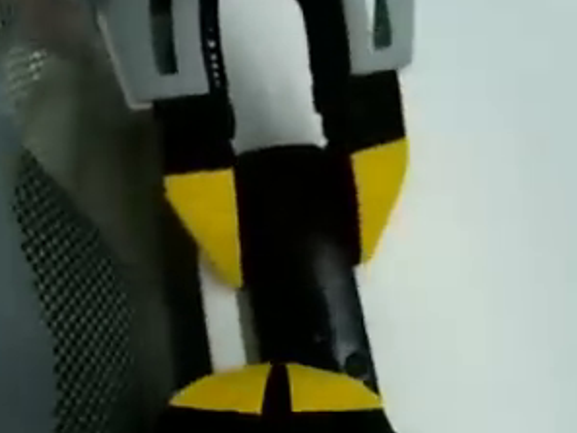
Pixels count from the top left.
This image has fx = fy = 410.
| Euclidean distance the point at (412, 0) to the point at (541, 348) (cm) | 15.2 |
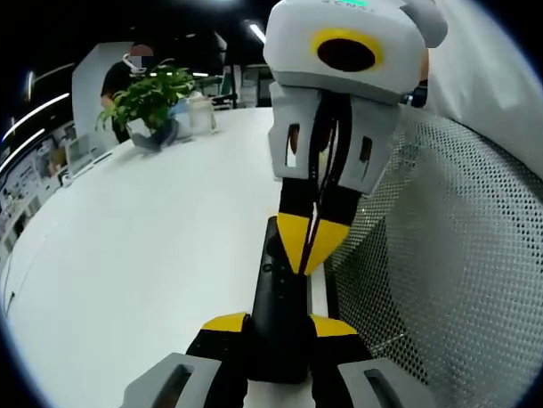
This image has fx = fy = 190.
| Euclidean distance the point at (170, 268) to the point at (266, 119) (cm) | 79.9 |
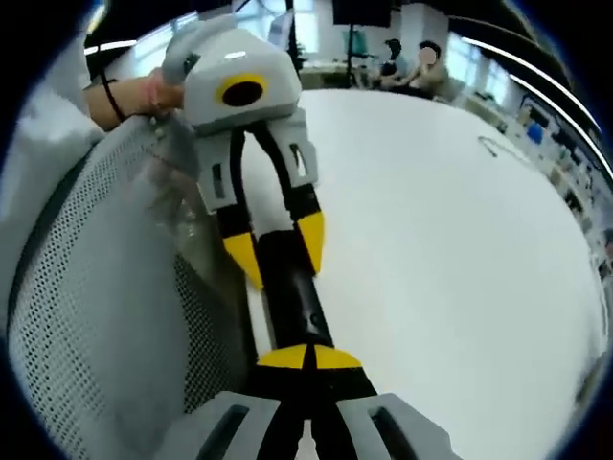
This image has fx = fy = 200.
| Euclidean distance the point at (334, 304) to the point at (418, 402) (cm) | 10.9 |
